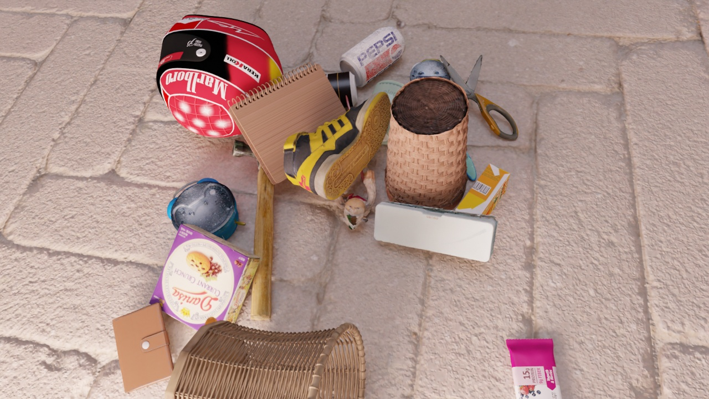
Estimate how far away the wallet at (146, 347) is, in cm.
81.0
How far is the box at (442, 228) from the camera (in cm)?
83.2
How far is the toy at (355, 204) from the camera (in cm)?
89.8
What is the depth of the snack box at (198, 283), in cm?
83.4
